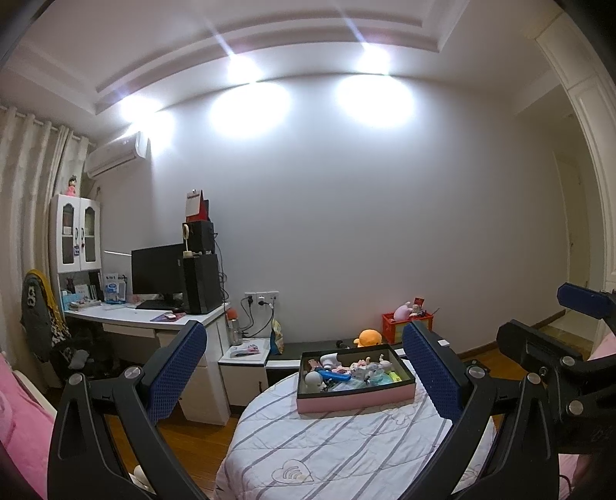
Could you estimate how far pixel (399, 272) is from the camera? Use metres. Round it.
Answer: That's 1.61 metres.
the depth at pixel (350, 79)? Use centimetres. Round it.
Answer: Approximately 160 centimetres.
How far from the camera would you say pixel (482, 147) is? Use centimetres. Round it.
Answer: I'd say 155 centimetres.
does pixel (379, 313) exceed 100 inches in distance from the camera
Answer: No
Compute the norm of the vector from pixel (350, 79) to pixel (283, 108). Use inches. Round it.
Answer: Looks like 26 inches.
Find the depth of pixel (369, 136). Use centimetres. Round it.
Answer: It's about 160 centimetres away.
